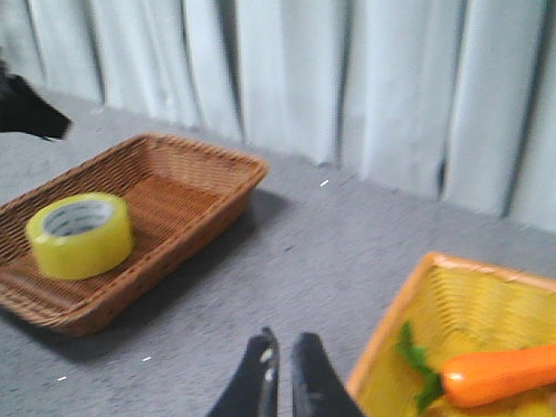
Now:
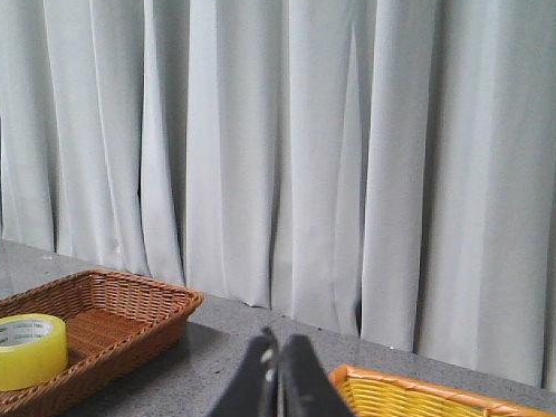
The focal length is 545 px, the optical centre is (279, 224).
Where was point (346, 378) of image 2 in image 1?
[433, 268]
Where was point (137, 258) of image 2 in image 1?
[191, 110]
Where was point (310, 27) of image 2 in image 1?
out of view
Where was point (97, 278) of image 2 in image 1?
[152, 144]
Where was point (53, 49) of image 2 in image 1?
out of view
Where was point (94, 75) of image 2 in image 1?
out of view
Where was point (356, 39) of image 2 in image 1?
out of view
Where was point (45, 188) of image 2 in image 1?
[81, 32]
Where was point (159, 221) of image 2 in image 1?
[209, 71]
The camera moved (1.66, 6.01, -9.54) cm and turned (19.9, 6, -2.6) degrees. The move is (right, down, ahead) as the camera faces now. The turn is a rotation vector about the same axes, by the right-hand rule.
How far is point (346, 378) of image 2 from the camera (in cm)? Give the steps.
In image 1: (433, 268)
Lens distortion: small
Corrected for the turn = (433, 268) rotated by (-19.9, -6, 2.6) degrees = (377, 475)
Disparity in y = 475 − 378 = 97 px
Pixels from centre = 475 − 224 = 251 px
Depth = (focal length × move down − pixels from centre × move ahead) / disparity = (545 × 6.01 − 251 × (-9.54)) / 97 = (3275.45 − (-2394.54)) / 97 = 5669.99 / 97 = 58.5 cm
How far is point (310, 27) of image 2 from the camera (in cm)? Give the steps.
In image 1: out of view, so can't triangulate
Estimated depth ≈ 71.0 cm
